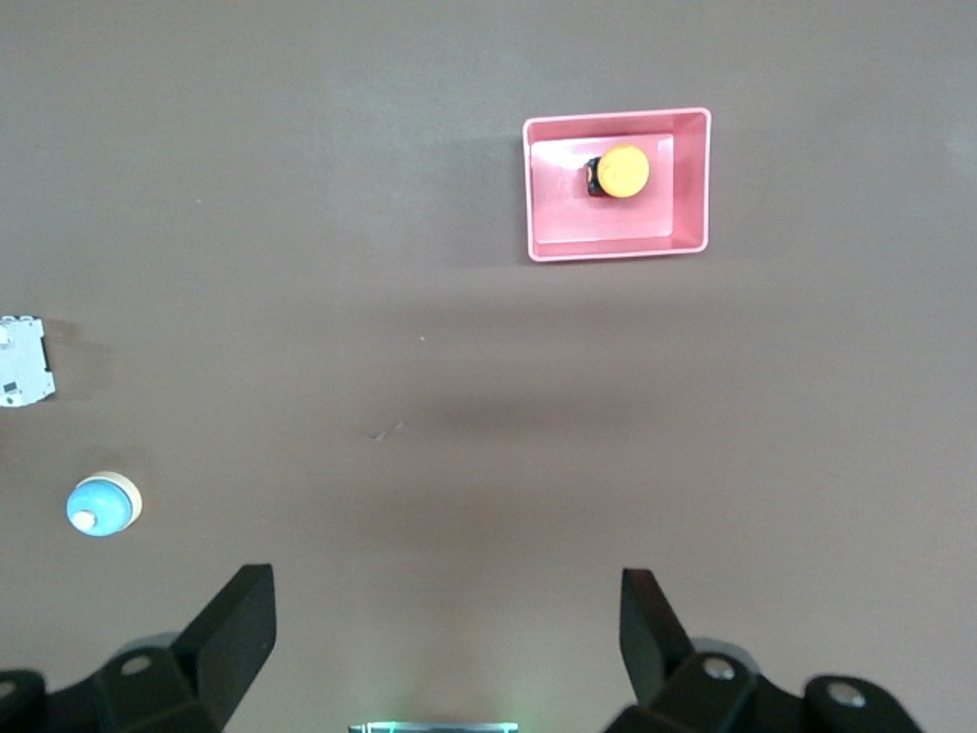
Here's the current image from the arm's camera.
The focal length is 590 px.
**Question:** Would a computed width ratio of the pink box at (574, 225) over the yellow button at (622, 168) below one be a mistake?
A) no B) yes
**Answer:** B

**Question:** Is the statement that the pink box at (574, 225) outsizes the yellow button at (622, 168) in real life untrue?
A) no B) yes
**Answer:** A

